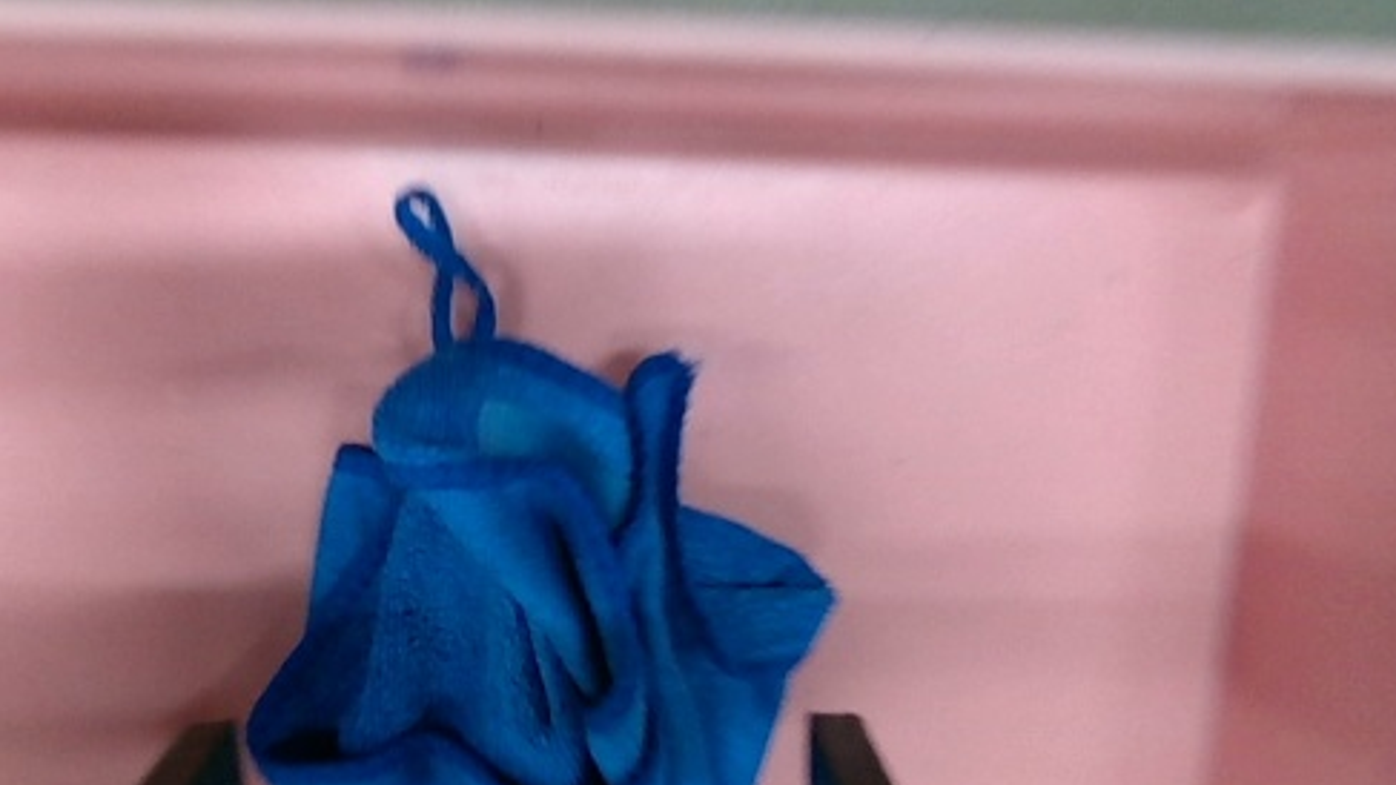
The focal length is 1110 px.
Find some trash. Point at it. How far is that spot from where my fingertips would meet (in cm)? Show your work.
Where the fingertips would meet: at (524, 749), depth ≈ 16.4 cm
Trash: at (520, 717), depth ≈ 22.5 cm
Ahead = object depth − fingertip depth = 22.5 − 16.4 = 6.1 cm
Right of the fingertips ≈ -0.5 cm
Down from the fingertips ≈ 1.6 cm
Straight-line distance = √(ahead² + right² + down²) = √(6.1² + (-0.5)² + 1.6²) = 6.3 cm
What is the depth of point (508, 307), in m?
0.24
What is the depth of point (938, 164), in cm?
24.0
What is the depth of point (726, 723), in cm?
23.7
